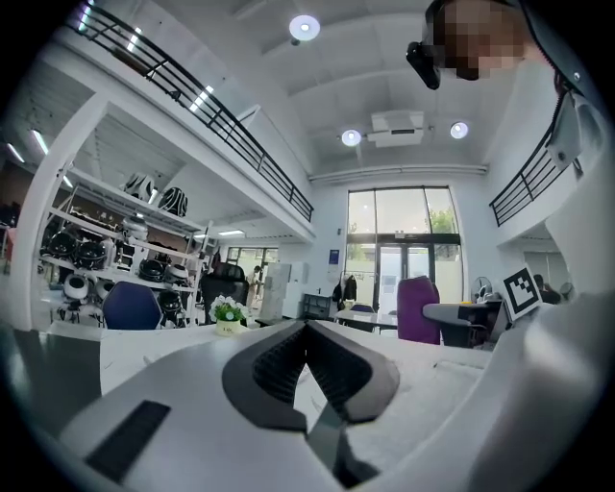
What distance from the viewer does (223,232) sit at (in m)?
4.26

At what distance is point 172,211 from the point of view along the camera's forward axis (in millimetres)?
1402

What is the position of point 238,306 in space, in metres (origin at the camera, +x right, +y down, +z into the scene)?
(-0.321, 0.281, 0.643)

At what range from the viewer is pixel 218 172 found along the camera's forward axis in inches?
70.05

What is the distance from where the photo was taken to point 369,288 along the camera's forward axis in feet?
12.55

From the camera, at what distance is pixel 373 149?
402.0 cm

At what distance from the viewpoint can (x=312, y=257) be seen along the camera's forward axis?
14.672 ft

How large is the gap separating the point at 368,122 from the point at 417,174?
2.23 meters

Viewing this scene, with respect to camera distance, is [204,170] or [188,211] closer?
[204,170]

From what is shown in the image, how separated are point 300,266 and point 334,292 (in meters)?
1.24

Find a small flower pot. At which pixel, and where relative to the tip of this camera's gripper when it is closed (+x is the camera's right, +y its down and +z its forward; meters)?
(228, 312), offset (-0.362, 0.244, 0.484)

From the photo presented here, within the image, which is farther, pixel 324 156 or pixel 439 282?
pixel 324 156

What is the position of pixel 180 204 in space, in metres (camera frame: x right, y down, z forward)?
(-1.605, -0.567, 1.492)

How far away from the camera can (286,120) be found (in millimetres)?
3353

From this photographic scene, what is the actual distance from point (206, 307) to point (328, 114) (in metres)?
5.26

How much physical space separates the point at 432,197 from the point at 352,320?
16.126 ft

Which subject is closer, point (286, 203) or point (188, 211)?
point (286, 203)

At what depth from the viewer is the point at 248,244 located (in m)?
5.60
